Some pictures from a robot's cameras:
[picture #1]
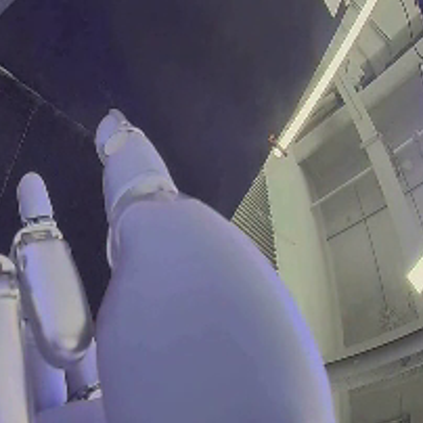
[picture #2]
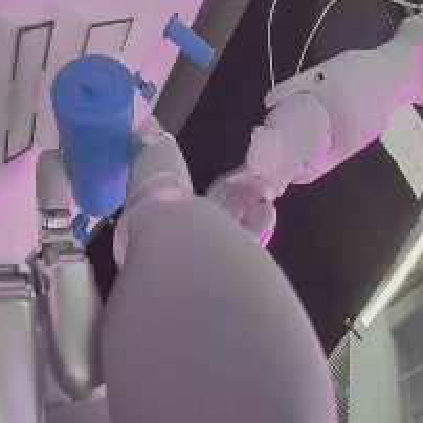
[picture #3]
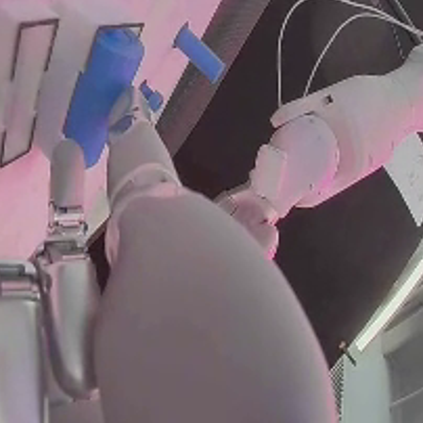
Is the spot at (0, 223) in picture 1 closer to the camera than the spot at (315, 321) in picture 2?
Yes

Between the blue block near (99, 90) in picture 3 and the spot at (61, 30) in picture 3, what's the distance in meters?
0.03 m

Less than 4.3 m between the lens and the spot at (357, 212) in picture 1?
Yes

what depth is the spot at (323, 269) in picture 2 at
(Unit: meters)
1.17 m

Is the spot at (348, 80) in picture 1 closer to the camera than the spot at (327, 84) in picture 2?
No

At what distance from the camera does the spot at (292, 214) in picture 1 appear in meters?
2.68 m

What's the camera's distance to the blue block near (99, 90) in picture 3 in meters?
0.11 m

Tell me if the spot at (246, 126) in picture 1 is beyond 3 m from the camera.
No

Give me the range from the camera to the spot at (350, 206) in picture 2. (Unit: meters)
1.13 m

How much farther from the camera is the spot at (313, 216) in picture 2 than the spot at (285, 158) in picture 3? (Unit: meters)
0.80 m

